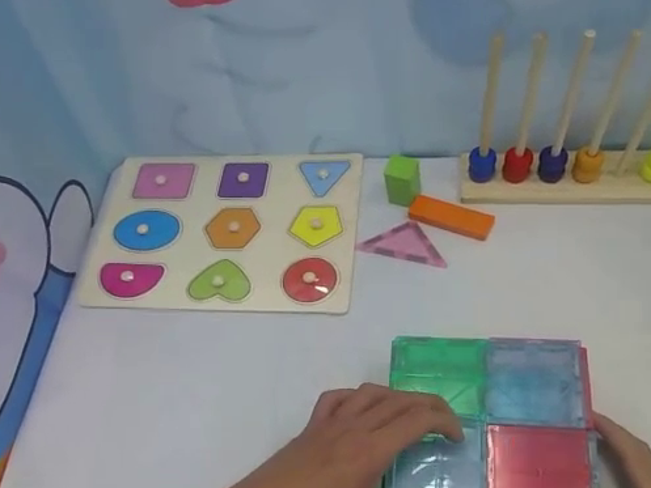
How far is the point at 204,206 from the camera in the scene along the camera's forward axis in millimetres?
740

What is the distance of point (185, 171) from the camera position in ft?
2.541

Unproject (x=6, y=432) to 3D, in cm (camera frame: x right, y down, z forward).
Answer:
(-30.3, 20.1, 61.1)

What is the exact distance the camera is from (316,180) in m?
0.731

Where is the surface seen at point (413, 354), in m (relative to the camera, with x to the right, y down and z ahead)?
(0.074, 0.104, 0.522)

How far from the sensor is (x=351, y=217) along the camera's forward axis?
693mm

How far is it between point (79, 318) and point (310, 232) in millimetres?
268

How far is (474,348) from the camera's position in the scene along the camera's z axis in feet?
1.688

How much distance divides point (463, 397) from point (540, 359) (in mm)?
72

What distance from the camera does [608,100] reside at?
56.8 centimetres

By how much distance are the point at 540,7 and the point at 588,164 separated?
19.6 cm

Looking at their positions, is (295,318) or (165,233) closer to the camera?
(295,318)

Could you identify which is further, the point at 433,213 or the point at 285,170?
the point at 285,170

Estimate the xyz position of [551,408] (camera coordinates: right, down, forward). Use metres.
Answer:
(0.177, 0.143, 0.473)

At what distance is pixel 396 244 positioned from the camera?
0.671m

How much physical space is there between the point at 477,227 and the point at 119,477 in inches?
17.45

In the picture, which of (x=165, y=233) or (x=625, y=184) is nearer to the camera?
(x=625, y=184)

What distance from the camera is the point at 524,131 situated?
611 mm

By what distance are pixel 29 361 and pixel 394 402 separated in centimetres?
39.6

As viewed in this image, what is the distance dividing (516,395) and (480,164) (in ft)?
0.953

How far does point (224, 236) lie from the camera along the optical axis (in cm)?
71.3
